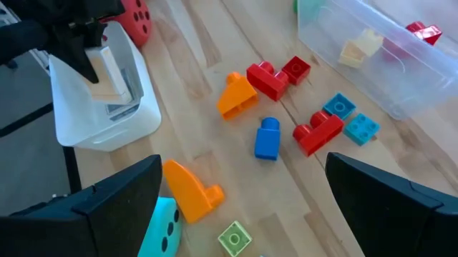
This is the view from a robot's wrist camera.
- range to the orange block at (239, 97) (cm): 35
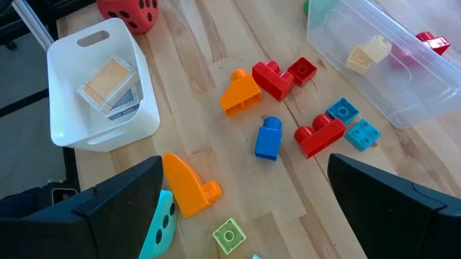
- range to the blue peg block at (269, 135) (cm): 33
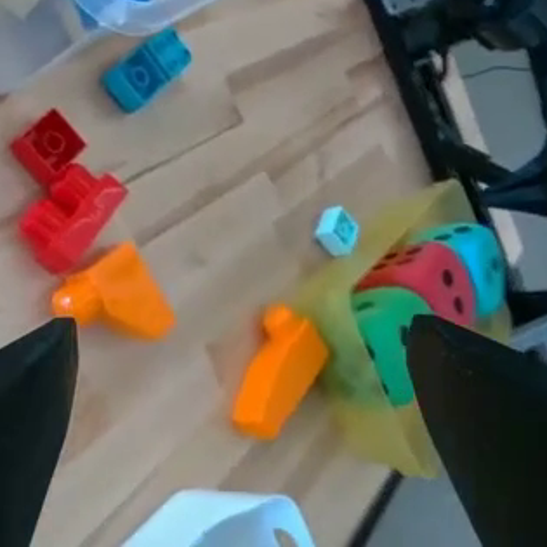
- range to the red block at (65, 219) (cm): 33
